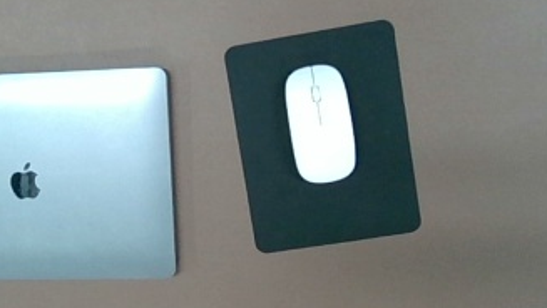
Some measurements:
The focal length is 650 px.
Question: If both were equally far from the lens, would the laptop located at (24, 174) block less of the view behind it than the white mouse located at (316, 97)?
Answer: No.

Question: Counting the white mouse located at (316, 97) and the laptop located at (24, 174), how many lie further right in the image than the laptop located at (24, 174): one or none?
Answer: One.

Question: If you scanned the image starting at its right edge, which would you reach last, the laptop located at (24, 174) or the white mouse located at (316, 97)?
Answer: The laptop.

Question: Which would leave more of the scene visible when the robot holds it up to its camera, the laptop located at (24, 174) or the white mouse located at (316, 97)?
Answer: The white mouse.

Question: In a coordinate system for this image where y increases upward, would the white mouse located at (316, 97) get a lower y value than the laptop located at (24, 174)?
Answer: No.

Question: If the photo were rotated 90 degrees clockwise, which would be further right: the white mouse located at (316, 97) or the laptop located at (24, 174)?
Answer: The white mouse.

